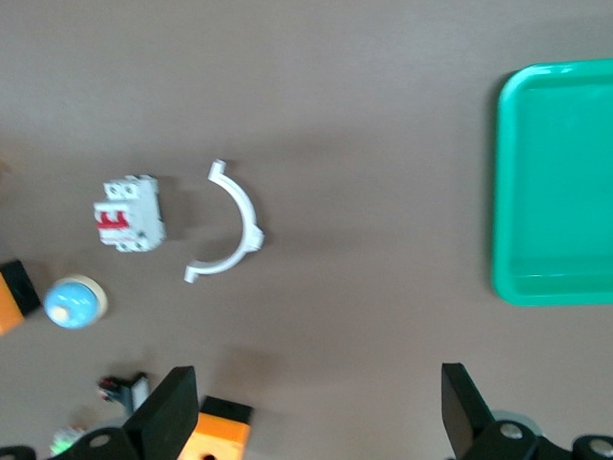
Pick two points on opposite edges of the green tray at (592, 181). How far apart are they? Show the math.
Physical span: about 26.2 cm
Edge pixels: (590, 61), (590, 303)
Apparent span = 303 - 61 = 242 px
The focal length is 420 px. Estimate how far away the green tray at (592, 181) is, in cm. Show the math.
Distance from the camera = focal length * physical span / apparent span = 420 * 26.2 / 242 = 45.5 cm
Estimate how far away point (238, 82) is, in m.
0.45
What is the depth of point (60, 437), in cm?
57.6
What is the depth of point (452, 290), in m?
0.50
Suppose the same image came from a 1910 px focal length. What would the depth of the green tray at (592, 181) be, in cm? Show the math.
Distance from the camera = focal length * physical span / apparent span = 1910 * 26.2 / 242 = 206.8 cm
